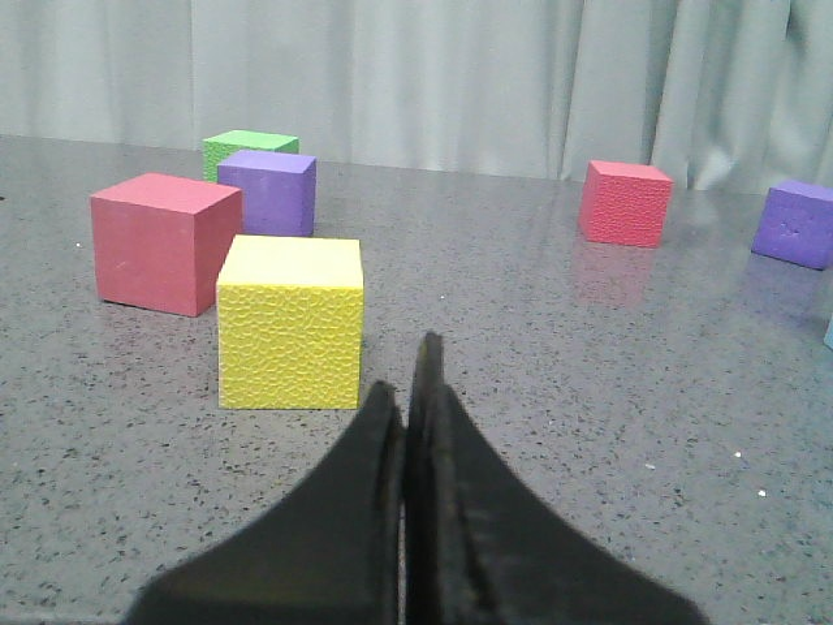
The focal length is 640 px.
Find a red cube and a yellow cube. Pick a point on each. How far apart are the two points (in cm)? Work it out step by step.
Red cube: pixel (163, 228), depth ≈ 34.1 cm
Yellow cube: pixel (290, 293), depth ≈ 26.3 cm
Difference in the image plane ≈ 8.9 cm
Depth difference = 34.1 − 26.3 = 7.8 cm
Total distance = √(difference in the image plane² + depth difference²) = √(8.9² + 7.8²) = 11.8 cm
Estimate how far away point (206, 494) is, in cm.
23.1
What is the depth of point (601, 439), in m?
0.28
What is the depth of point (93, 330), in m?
0.34
